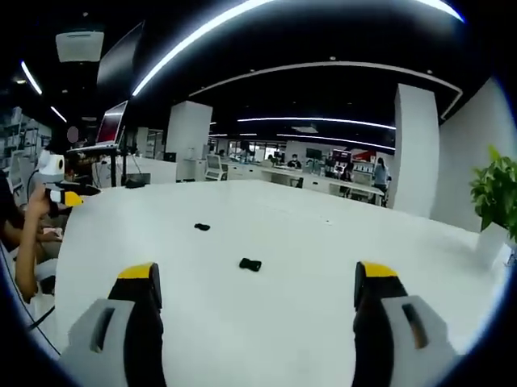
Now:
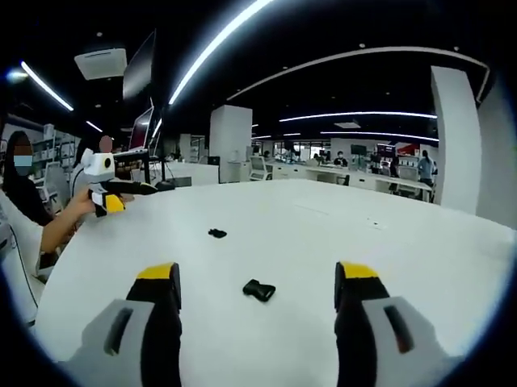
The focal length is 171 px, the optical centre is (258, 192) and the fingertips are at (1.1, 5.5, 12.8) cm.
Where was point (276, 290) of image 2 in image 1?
[262, 276]
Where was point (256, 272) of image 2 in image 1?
[243, 255]
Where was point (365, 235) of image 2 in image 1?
[327, 233]
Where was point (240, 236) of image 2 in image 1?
[222, 229]
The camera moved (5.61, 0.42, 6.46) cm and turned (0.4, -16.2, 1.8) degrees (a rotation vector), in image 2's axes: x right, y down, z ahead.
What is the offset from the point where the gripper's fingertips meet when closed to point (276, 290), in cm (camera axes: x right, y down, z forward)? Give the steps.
In image 1: (262, 276)
Lens distortion: large, but it has little effect on this depth
Without the rotation = (262, 276) rotated by (-0.4, 16.2, -1.8) degrees = (315, 281)
Shift in x = 315 − 276 = 39 px
Pixels from centre = 315 − 258 = 57 px
Depth = (focal length × move right − pixels from centre × move ahead) / shift = (171 × 5.61 − 57 × 6.46) / 39 = (959.31 − 368.22) / 39 = 591.09 / 39 = 15.2 cm
Right of the camera ≈ 1.8 cm
Down from the camera ≈ 10.0 cm
Offset = (right, down, depth) − fingertips = (1.8, 10.0, 15.2) − (1.1, 5.5, 12.8) = (0.7, 4.5, 2.4) cm
Is that point where the fingertips would close? no
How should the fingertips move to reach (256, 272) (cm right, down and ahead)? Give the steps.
In image 1: (243, 255)
Lens distortion: small
Without the rotation = (243, 255) rotated by (-0.4, 16.2, -1.8) degrees = (294, 257)
Shift in x = 294 − 256 = 38 px
Pixels from centre = 294 − 258 = 36 px
Depth = (focal length × move right − pixels from centre × move ahead) / shift = (171 × 5.61 − 36 × 6.46) / 38 = (959.31 − 232.56) / 38 = 726.75 / 38 = 19.1 cm
Right of the camera ≈ -0.2 cm
Down from the camera ≈ 9.7 cm
Offset = (right, down, depth) − fingertips = (-0.2, 9.7, 19.1) − (1.1, 5.5, 12.8) = (-1.3, 4.2, 6.3) cm
Is that point where the fingertips would close? no
